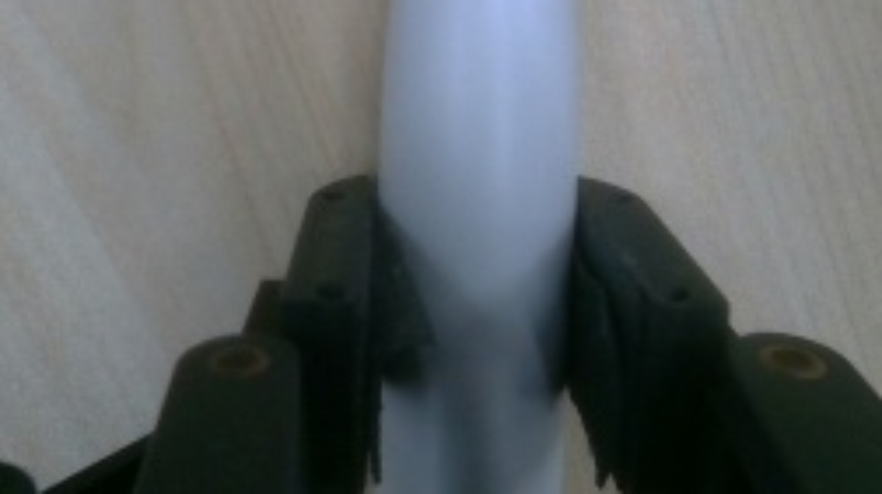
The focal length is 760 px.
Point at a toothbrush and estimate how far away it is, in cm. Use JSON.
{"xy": [477, 152], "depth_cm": 8.3}
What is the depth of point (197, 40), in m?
0.126
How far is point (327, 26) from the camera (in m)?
0.127
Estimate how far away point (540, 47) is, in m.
0.084
